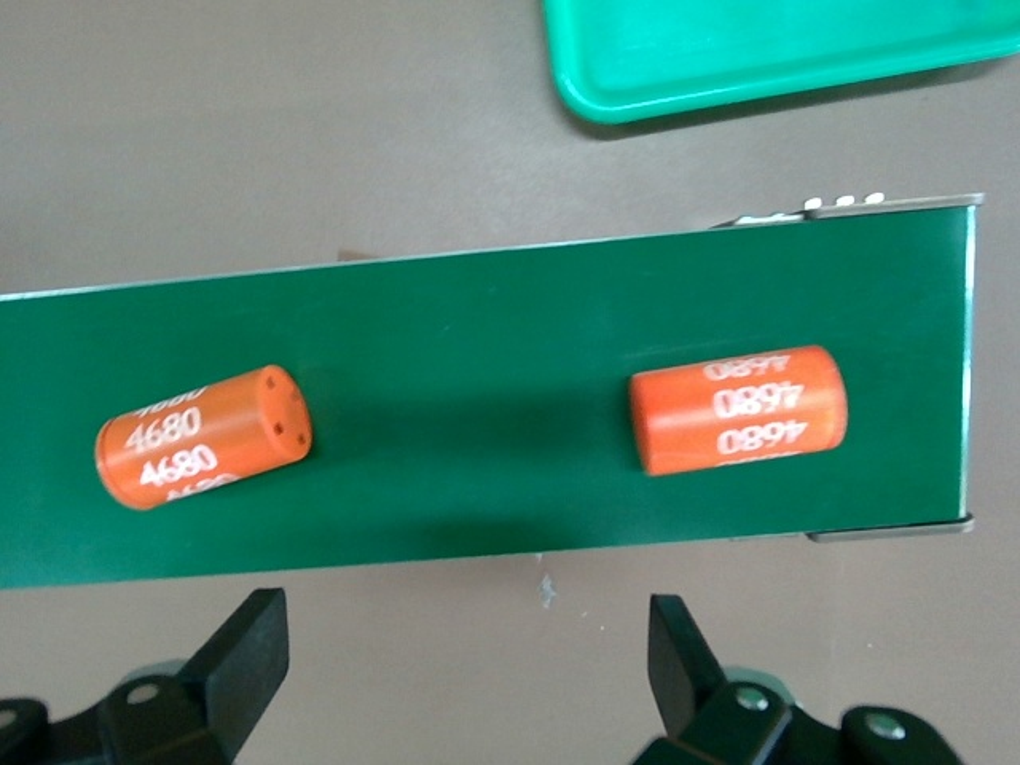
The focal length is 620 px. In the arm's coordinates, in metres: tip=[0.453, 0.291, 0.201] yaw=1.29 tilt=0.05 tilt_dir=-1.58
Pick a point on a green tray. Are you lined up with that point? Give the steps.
Green tray: at (631, 59)
Spot straight below the gripper: (501, 472)
Error right in the picture: about 0.071 m
Error up in the picture: about 0.211 m
Picture right, in the arm's axes = (cos(yaw), sin(yaw)) = (cos(1.29), sin(1.29)) = (0.277, 0.961)
Picture up, in the arm's axes = (-sin(yaw), cos(yaw)) = (-0.961, 0.277)
Move = error right * picture right + error up * picture up = 0.071 * (0.277, 0.961) + 0.211 * (-0.961, 0.277) = (-0.183, 0.127) m
Goal = tip + move = (0.453, 0.291) + (-0.183, 0.127) = (0.270, 0.418) m
Length of the move = sqrt((-0.183)^2 + 0.127^2) = 0.223 m
Lined up (within 0.02 m)? 0.223 >= 0.02, so no
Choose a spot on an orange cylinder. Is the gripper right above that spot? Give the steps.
Orange cylinder: at (203, 439)
Spot straight below the gripper: (501, 472)
Error right in the picture: about -0.127 m
Error up in the picture: about 0.025 m
Picture right, in the arm's axes = (cos(yaw), sin(yaw)) = (cos(1.29), sin(1.29)) = (0.277, 0.961)
Picture up, in the arm's axes = (-sin(yaw), cos(yaw)) = (-0.961, 0.277)
Move = error right * picture right + error up * picture up = -0.127 * (0.277, 0.961) + 0.025 * (-0.961, 0.277) = (-0.059, -0.115) m
Goal = tip + move = (0.453, 0.291) + (-0.059, -0.115) = (0.394, 0.176) m
Length of the move = sqrt((-0.059)^2 + (-0.115)^2) = 0.129 m
Lined up (within 0.02 m)? 0.129 >= 0.02, so no
